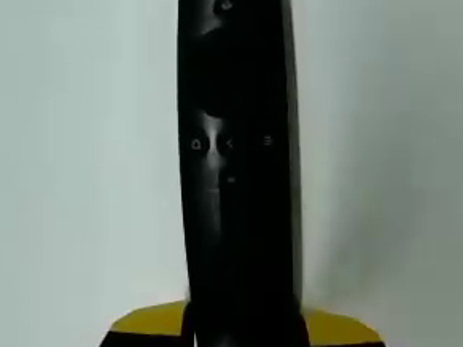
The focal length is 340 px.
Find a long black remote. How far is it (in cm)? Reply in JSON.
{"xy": [234, 78], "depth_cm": 10.4}
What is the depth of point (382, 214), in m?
0.125
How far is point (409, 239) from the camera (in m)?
0.123
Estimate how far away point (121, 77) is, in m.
0.132
